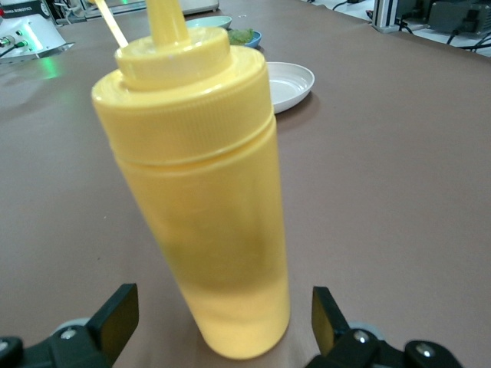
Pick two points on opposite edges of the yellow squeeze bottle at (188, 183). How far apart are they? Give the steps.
True size ≈ 5.4 cm
Endpoints: (138, 203), (276, 149)
Apparent size = √((276 - 138)² + (203 - 149)²) = 148 px
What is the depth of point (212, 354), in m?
0.184
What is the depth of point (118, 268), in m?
0.247
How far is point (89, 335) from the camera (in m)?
0.107
